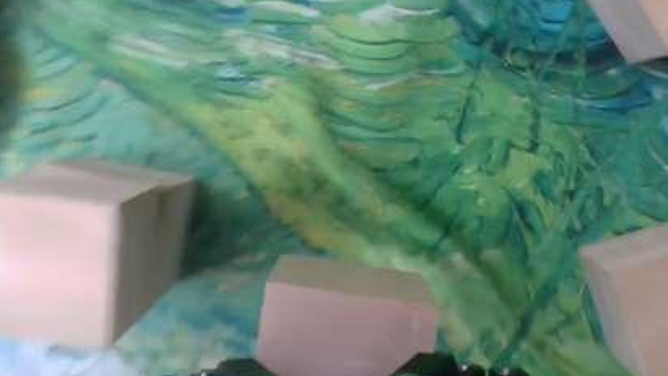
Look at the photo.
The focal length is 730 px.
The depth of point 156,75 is 39 centimetres.
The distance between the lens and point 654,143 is 37 centimetres.
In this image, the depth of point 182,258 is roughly 40 centimetres.
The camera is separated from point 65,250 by 28 centimetres.
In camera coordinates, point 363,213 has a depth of 39 centimetres.
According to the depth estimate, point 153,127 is 39 centimetres from the camera.
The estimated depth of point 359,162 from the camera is 38 centimetres.
